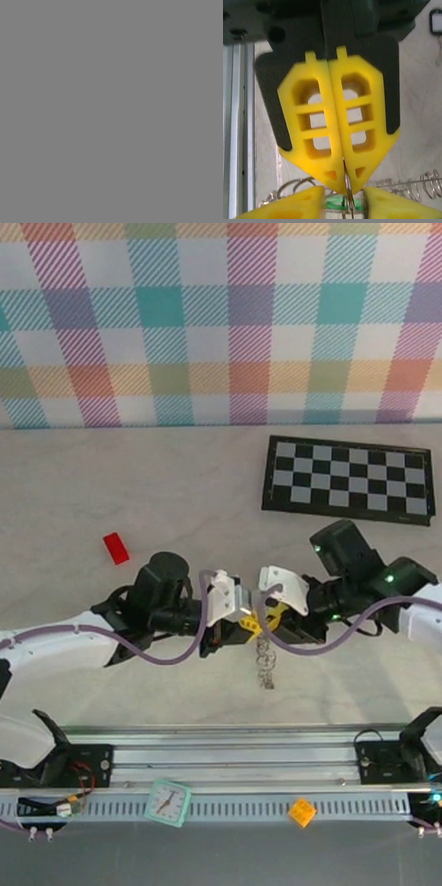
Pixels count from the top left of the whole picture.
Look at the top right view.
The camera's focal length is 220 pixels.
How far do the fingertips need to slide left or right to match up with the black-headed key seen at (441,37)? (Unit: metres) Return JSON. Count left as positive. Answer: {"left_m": -0.136}
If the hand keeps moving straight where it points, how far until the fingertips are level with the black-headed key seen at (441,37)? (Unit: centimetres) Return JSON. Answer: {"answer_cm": 24.4}
